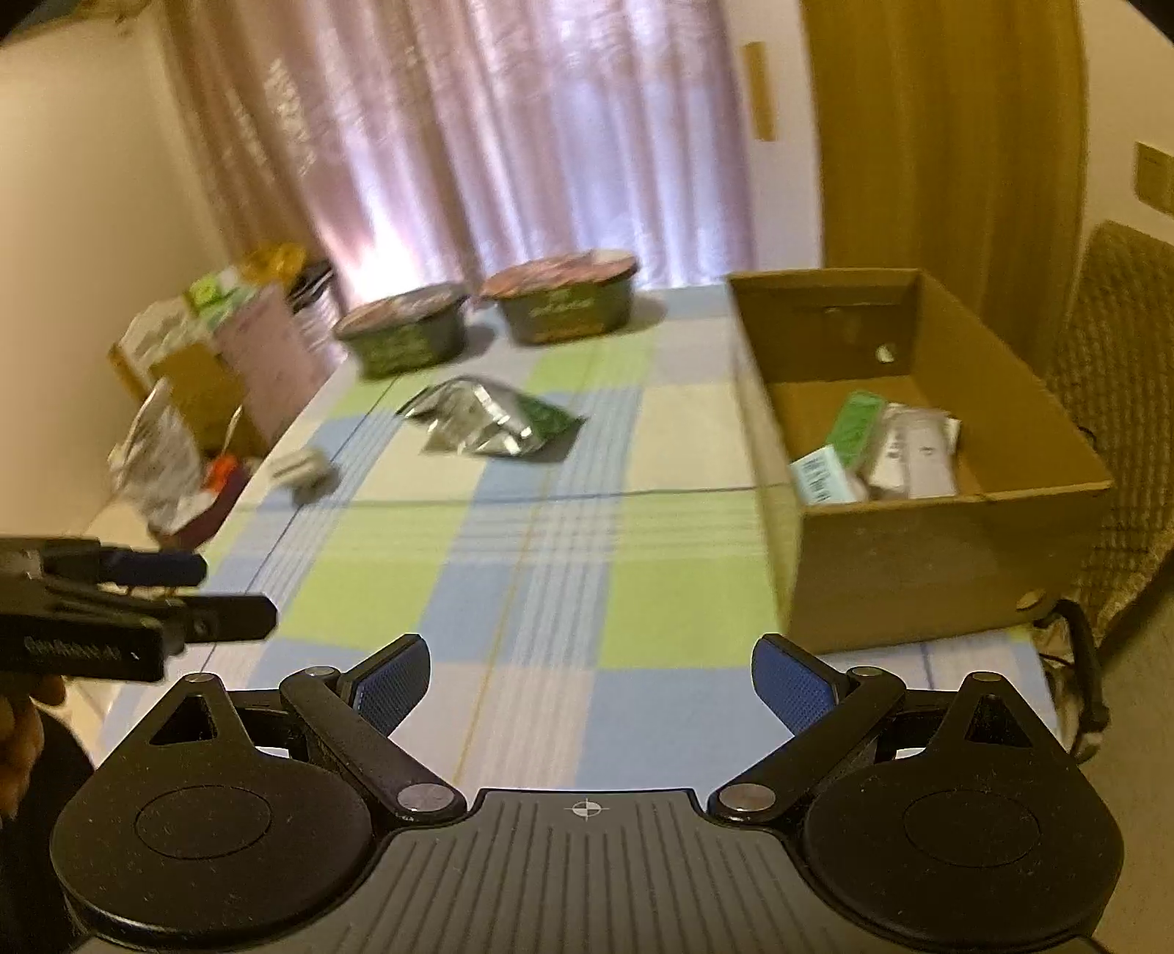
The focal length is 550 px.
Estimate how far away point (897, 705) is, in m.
0.075
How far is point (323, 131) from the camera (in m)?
1.293
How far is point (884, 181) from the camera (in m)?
0.603
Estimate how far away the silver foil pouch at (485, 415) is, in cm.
57.8
